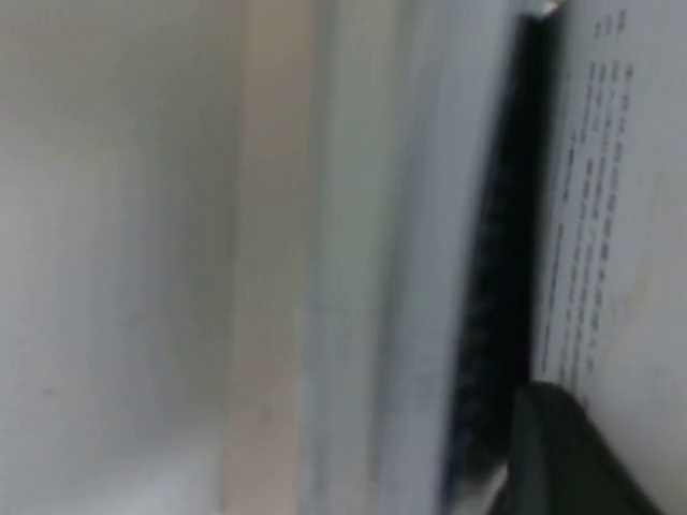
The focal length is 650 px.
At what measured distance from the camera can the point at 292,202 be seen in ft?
0.56

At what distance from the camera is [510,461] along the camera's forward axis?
115mm

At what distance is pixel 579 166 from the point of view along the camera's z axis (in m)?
0.11

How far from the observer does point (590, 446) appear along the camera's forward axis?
0.09 m

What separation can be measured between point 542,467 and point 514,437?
0.03 metres

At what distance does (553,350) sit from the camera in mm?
113

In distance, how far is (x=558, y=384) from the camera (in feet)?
0.36

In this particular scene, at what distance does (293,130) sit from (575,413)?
99 mm

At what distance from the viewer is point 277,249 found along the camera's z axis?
0.581 ft

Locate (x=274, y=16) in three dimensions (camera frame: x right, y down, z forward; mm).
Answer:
(-16, -60, 157)

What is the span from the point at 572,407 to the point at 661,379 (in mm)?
16

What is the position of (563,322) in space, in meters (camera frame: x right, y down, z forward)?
(0.038, 0.010, 0.111)

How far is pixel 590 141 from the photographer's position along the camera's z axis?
4.20 inches

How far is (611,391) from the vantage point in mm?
96

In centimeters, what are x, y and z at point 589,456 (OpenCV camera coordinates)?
(3.2, 2.5, 8.5)
